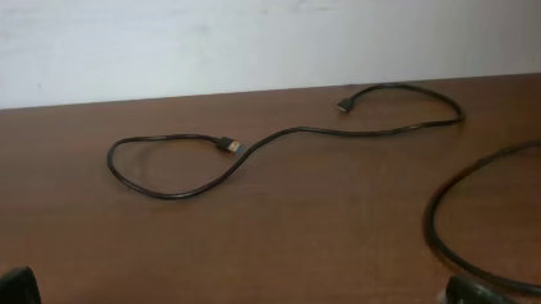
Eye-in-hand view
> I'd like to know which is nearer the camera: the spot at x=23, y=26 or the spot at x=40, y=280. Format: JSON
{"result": "spot at x=40, y=280"}
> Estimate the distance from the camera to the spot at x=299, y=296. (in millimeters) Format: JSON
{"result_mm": 300}
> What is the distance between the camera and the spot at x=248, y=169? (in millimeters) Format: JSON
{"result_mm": 445}
